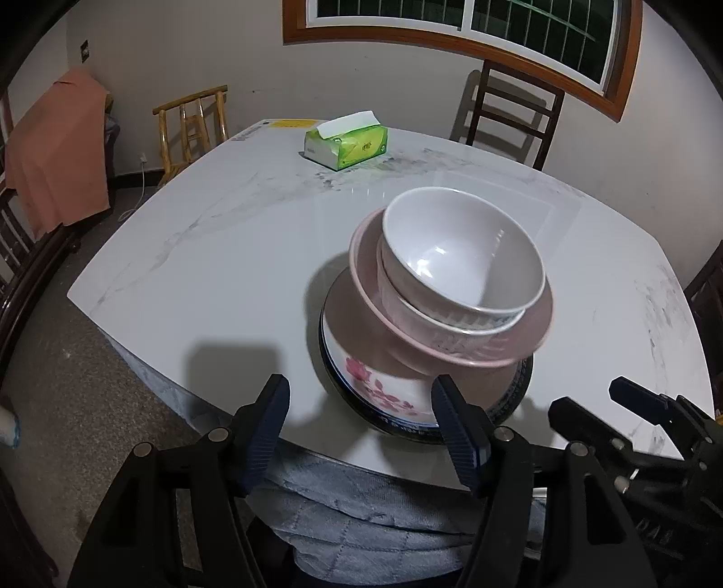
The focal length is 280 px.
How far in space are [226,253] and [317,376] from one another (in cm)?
20.2

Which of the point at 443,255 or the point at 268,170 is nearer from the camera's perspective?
the point at 443,255

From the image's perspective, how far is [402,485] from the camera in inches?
8.16

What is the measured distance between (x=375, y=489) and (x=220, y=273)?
283 millimetres

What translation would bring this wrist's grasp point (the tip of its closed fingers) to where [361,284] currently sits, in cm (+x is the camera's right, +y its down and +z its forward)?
(0.1, -4.8, 2.7)

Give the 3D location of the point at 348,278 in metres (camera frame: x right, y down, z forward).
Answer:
(-0.010, -0.025, 0.240)

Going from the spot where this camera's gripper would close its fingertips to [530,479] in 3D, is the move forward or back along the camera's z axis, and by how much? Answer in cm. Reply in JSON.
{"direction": "back", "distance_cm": 7.8}

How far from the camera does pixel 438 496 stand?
19.8 cm

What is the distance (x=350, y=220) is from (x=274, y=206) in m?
0.119

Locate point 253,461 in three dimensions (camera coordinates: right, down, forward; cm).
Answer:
(-3.2, 4.6, 7.0)

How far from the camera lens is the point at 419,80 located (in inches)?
33.42

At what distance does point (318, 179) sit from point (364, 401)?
37.7 cm

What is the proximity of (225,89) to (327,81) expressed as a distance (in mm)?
532

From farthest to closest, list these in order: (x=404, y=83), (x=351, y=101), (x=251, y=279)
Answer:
(x=351, y=101) → (x=404, y=83) → (x=251, y=279)

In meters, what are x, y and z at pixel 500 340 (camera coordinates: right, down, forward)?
(0.092, 0.022, 0.165)

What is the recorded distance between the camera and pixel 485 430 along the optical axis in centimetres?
7.6

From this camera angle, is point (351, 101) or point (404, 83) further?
point (351, 101)

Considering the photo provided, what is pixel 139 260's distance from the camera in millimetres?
312

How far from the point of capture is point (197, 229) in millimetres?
349

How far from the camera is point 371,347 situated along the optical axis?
230 mm

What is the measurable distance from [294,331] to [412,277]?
153mm

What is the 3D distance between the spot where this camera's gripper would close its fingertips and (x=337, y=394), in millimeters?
104

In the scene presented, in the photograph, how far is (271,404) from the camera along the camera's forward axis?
92 mm

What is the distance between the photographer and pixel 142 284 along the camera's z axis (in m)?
0.287

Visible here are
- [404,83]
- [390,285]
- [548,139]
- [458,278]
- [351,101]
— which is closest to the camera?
[390,285]

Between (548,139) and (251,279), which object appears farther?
(548,139)

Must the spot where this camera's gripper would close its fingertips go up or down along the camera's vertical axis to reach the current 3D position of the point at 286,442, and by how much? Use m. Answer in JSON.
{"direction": "down", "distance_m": 0.075}
